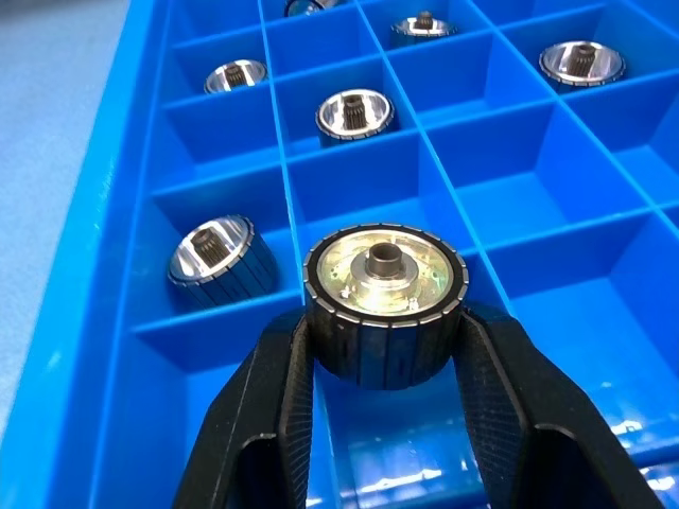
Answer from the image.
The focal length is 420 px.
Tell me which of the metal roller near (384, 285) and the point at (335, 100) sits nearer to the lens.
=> metal roller near (384, 285)
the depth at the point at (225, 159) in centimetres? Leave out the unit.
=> 20.3
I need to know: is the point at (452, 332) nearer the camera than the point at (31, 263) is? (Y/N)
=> Y.
